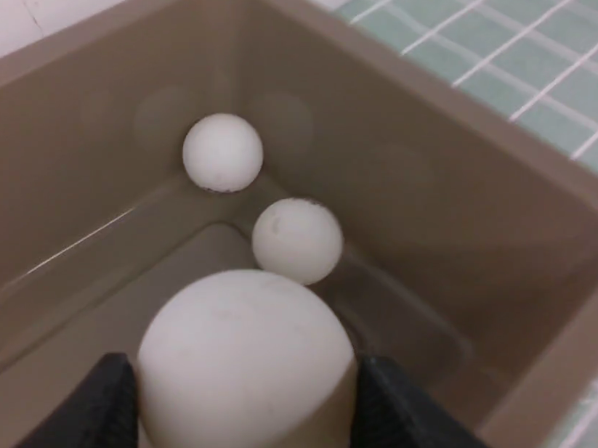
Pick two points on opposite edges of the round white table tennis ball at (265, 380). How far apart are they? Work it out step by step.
Actual size ≈ 3.7 cm
Opposite edges: (139, 389), (355, 374)
Size in the image = √((355 - 139)² + (389 - 374)²) = 217 px
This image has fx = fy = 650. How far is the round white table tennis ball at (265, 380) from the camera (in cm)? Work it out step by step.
Depth = focal length · actual size / size in the image = 650 · 3.7 / 217 = 11.1 cm
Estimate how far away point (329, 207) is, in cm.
33.7
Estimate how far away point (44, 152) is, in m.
0.28
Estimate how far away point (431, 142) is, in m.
0.28
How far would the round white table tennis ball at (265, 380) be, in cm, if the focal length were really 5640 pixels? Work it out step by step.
Depth = focal length · actual size / size in the image = 5640 · 3.7 / 217 = 96.2 cm
